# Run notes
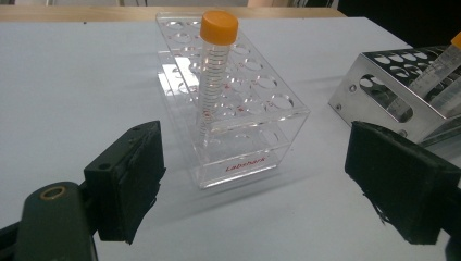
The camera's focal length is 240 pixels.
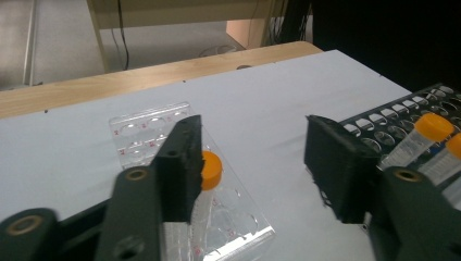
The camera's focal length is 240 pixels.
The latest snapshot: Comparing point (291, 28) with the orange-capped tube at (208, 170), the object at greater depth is point (291, 28).
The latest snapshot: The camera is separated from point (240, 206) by 0.17 meters.
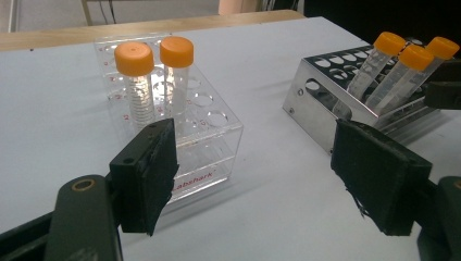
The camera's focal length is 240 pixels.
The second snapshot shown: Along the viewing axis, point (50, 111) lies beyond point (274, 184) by 0.05 meters.
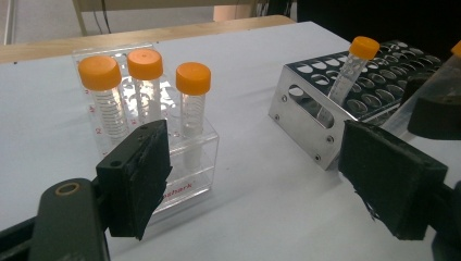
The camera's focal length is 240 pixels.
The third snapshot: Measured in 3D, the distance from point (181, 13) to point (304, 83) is 2.18 meters.
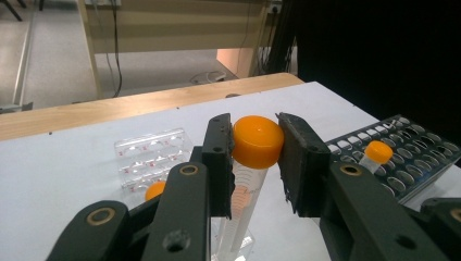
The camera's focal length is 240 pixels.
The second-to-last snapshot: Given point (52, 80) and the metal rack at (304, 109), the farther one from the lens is point (52, 80).
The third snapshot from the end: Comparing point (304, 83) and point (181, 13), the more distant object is point (181, 13).
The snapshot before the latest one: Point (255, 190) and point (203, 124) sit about 0.09 meters from each other.
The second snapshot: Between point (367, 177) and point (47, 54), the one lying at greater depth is point (47, 54).
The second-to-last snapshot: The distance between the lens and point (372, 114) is 0.22 meters.
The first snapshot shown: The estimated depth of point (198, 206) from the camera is 0.18 meters.
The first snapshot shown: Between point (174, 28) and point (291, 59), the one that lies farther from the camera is point (291, 59).
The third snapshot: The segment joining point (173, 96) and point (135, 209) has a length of 0.11 meters.
